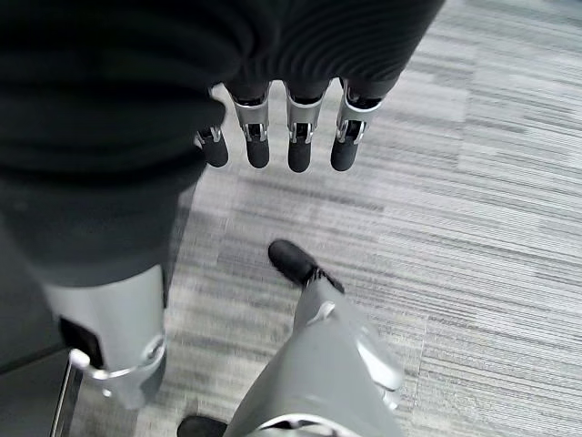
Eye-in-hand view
Depth estimate for point (261,205), please.
60.9 cm
Guess how far point (484,276) is from the lens.
56.2 cm
checking depth order, point (277,390) or point (309,189) nearer the camera?
point (277,390)
What is the depth value of point (278,167)?
61.6 cm
What's the depth to point (525,279)?
55.8 cm
How far would I have to move to get from point (277,390) to point (309,189) in a straight line?
49.0 cm
